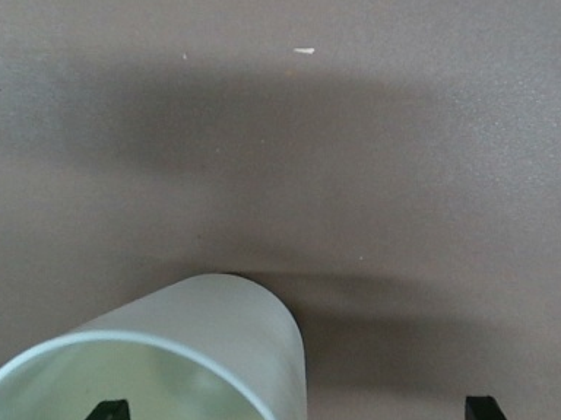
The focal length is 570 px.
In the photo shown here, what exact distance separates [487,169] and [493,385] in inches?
2.87

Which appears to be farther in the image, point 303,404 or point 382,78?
point 382,78

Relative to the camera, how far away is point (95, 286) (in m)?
0.201

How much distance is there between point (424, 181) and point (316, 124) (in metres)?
0.039

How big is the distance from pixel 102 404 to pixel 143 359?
0.045 m

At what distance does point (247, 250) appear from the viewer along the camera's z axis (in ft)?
0.626

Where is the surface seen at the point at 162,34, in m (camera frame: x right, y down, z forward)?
(-0.037, -0.056, 0.184)

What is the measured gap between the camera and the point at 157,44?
0.185 metres

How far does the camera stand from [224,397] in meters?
0.198

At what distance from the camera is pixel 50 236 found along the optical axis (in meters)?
0.201

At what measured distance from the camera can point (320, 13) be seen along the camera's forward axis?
6.90 inches

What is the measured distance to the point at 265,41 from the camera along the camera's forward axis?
0.179 meters

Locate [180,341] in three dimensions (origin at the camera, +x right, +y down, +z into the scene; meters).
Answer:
(-0.020, 0.026, 0.115)

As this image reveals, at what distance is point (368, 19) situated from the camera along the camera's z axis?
0.173 metres

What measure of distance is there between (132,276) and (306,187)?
67 mm

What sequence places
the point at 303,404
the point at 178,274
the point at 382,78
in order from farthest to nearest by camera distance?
the point at 178,274 > the point at 382,78 > the point at 303,404

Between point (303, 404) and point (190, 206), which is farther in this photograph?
point (190, 206)

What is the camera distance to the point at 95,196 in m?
0.196

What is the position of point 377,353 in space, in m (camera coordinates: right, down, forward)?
(0.033, 0.049, 0.189)

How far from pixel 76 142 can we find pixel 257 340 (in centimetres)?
9.9

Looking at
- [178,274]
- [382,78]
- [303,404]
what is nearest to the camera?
[303,404]

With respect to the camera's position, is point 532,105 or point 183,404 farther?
point 183,404

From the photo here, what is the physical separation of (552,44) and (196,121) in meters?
0.115
